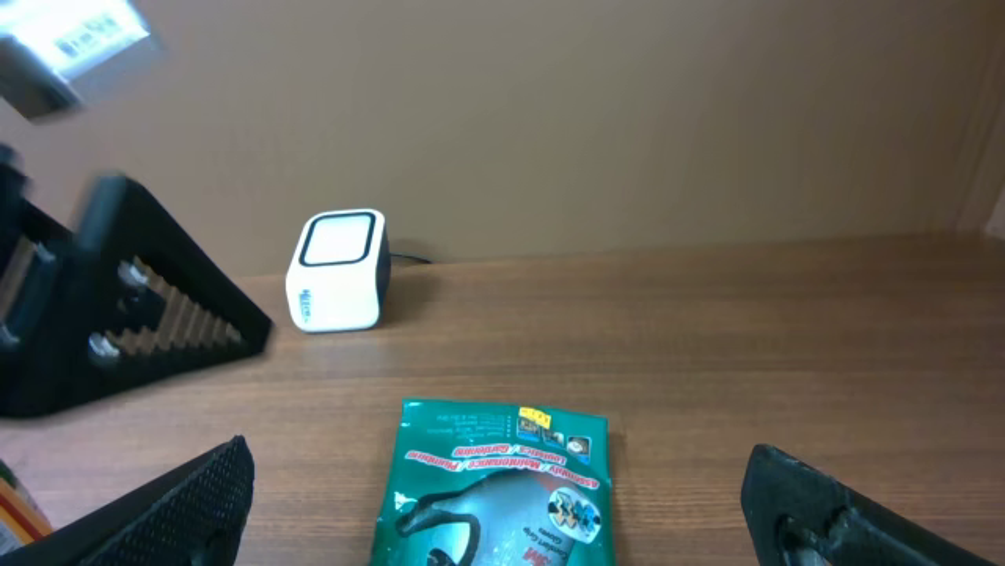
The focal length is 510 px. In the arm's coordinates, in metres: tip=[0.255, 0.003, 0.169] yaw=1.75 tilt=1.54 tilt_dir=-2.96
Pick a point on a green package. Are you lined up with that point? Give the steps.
Green package: pixel (497, 497)
Spot straight below the gripper: below the picture
Error right in the picture ~ -0.013 m
Error up in the picture ~ 0.129 m
Picture right, in the arm's axes = (cos(yaw), sin(yaw)) = (cos(1.75), sin(1.75)) = (-0.178, 0.984)
Picture up, in the arm's axes = (-sin(yaw), cos(yaw)) = (-0.984, -0.178)
Move = error right * picture right + error up * picture up = -0.013 * (-0.178, 0.984) + 0.129 * (-0.984, -0.178) = (-0.125, -0.036) m
Goal = tip + move = (0.255, 0.003) + (-0.125, -0.036) = (0.130, -0.033) m
Distance to move = sqrt((-0.125)**2 + (-0.036)**2) = 0.130 m
Lined up (within 0.02 m)? 0.130 >= 0.02, so no
